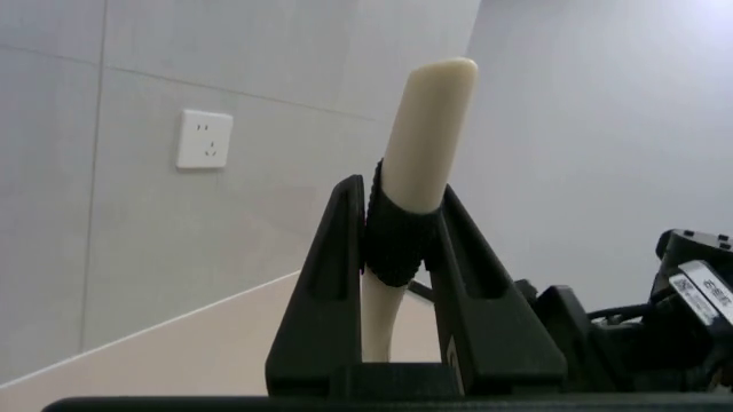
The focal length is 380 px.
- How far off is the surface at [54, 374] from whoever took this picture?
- Somewhere near 47.9 centimetres.
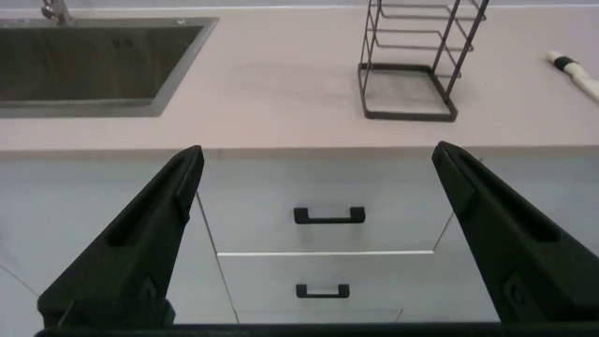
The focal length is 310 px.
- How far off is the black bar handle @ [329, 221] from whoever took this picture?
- Somewhere near 43.7 centimetres.
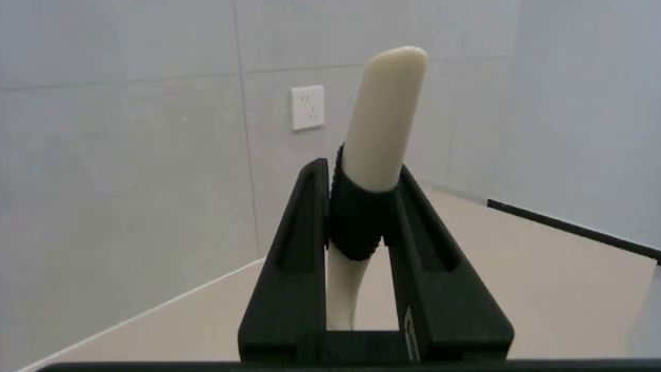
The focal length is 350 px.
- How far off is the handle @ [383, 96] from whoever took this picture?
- Somewhere near 8.5 centimetres.
